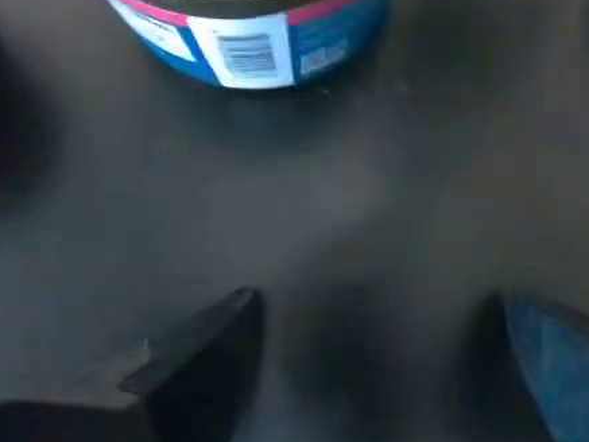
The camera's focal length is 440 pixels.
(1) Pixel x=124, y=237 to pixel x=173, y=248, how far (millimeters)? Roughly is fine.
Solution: 14 mm
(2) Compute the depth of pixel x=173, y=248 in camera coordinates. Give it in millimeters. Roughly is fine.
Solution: 125 mm
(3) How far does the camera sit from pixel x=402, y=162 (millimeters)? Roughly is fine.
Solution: 125 mm
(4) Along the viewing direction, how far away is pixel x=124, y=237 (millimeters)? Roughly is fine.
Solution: 126 mm
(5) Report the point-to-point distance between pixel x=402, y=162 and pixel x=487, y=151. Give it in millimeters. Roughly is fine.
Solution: 26 mm
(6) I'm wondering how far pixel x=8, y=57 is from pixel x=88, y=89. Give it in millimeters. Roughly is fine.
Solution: 25 mm
